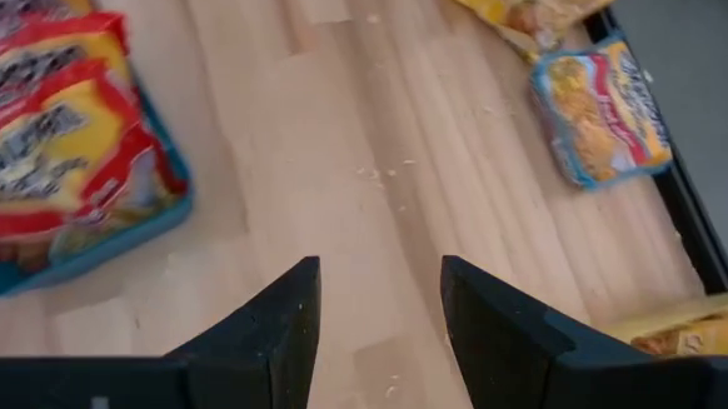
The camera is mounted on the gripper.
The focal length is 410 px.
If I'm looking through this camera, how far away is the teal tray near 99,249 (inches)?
~8.5 inches
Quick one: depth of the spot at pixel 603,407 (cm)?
~5.2 centimeters
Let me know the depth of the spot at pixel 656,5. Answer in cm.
~167.3 centimeters
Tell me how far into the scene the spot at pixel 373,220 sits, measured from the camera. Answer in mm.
~326 millimeters
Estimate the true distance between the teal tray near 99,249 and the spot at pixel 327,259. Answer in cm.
~15.1 centimeters
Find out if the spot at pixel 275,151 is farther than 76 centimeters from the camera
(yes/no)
no
